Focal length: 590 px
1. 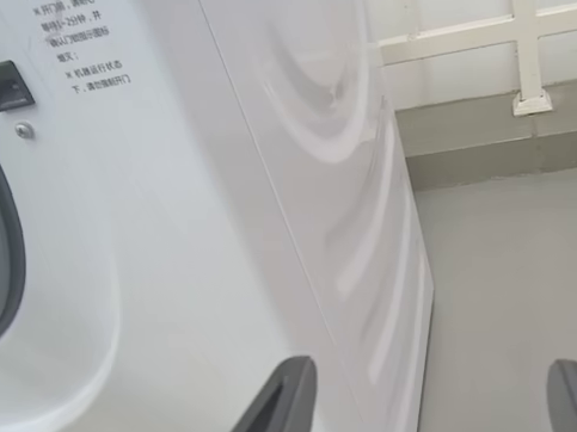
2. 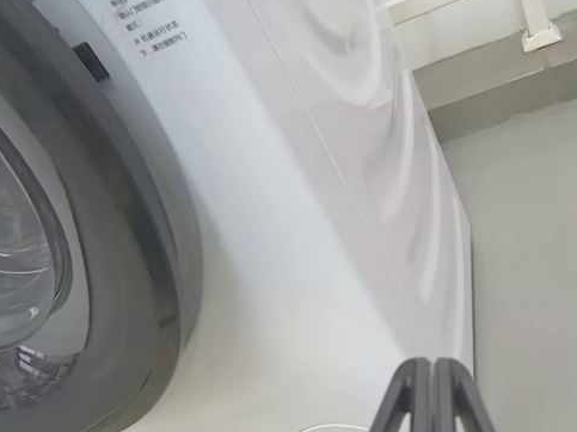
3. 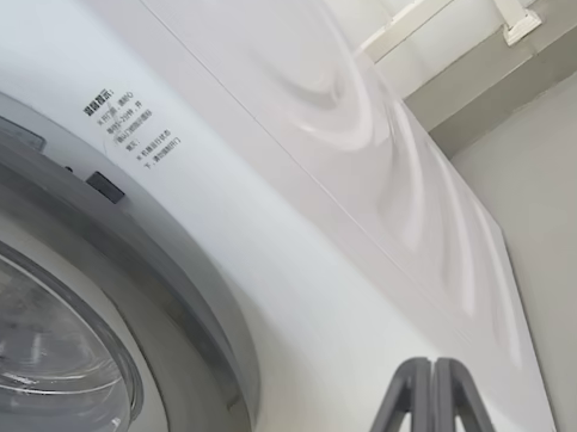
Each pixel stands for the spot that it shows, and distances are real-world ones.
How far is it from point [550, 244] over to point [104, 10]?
594mm.
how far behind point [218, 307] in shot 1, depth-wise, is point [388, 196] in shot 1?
246mm.
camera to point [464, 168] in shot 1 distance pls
976mm.
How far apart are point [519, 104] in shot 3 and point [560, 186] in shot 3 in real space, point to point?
269mm.
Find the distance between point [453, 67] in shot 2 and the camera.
1102mm.
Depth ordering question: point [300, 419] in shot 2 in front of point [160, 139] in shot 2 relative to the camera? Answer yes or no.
No.
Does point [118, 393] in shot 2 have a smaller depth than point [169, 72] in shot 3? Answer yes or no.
No.
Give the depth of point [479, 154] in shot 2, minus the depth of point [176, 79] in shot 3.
646mm.
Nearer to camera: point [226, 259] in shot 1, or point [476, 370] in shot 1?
Point [226, 259] in shot 1.
